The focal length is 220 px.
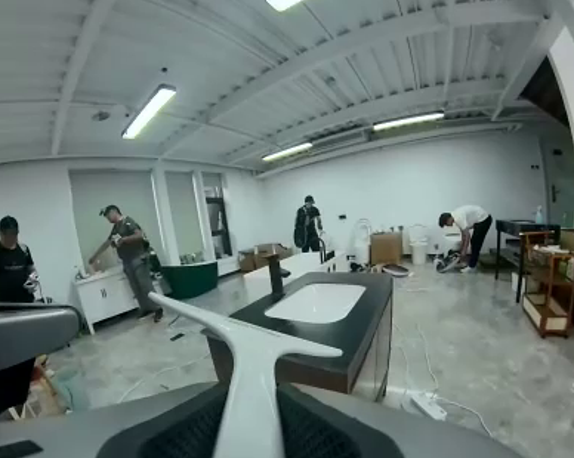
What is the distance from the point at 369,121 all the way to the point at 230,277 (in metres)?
4.40

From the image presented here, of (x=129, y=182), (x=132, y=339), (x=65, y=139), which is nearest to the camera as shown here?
(x=132, y=339)

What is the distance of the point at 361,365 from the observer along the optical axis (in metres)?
0.51

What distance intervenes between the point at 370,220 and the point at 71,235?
18.835 feet

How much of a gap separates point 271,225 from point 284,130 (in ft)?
9.00

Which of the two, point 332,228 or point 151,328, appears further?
point 332,228

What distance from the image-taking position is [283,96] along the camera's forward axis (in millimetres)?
3264

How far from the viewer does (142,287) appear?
258.0cm

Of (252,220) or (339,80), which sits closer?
(339,80)

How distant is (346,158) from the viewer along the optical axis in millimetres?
5255

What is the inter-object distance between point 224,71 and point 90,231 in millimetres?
3154

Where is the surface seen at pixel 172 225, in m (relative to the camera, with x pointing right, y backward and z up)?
(-2.275, -4.162, 0.137)

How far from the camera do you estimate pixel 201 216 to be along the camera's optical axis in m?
4.93

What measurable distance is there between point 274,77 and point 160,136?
2.31 meters

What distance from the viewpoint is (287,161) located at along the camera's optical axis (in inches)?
235.27

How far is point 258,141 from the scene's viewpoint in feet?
14.95

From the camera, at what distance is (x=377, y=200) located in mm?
4936

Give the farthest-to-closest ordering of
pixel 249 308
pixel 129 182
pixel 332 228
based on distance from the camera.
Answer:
pixel 332 228 > pixel 129 182 > pixel 249 308

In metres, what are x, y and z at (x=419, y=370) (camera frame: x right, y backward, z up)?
(0.952, -1.258, -0.918)

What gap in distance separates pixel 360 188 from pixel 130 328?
5173 millimetres

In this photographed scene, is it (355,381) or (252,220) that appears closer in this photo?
(355,381)

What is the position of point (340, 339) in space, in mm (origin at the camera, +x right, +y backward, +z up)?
(145, -522, -274)

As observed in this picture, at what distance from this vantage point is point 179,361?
5.269 ft
